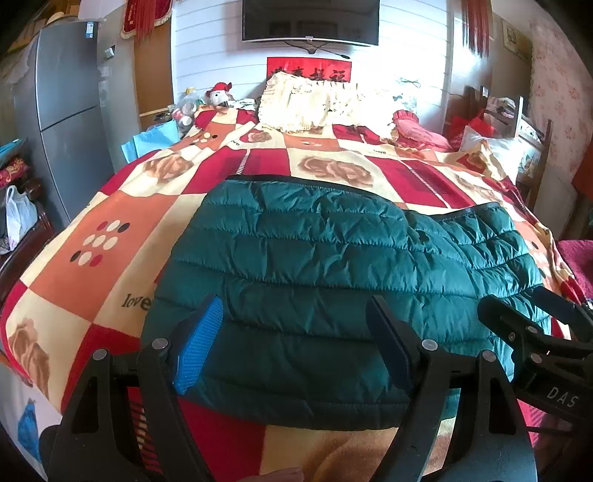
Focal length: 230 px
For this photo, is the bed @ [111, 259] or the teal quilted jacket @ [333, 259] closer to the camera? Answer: The teal quilted jacket
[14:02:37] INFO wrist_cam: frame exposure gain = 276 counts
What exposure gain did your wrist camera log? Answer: The logged exposure gain was 276 counts.
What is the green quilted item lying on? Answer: It is lying on the bed, on top of the patterned cover.
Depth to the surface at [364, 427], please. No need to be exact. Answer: Approx. 11 cm
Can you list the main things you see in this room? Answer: I see a bed with a patterned cover, a green quilted item, a ruffled pillow, plush toys, a wall-mounted screen and a grey fridge.
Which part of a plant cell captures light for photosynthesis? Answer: The chloroplast
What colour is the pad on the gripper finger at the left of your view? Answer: The pad on that finger is blue.
